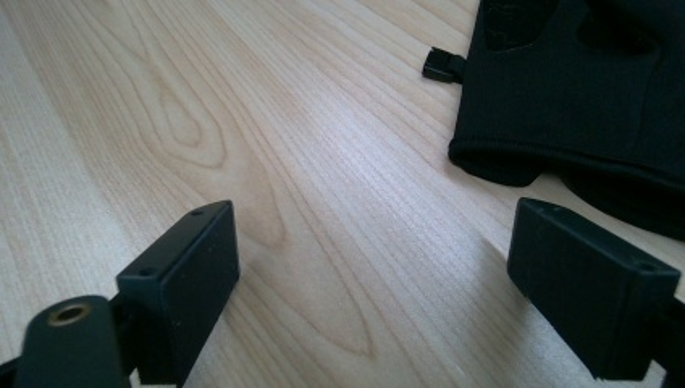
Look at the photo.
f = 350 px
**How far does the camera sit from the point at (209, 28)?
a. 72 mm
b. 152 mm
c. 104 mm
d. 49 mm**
b.

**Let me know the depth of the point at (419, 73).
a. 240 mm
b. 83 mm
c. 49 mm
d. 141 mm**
d.

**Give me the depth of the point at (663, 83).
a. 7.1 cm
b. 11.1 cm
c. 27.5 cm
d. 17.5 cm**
b.

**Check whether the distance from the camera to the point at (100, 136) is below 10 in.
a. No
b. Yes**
b.

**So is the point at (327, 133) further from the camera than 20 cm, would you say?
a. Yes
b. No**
b.

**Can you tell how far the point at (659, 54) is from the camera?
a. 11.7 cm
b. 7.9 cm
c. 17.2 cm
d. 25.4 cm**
a.

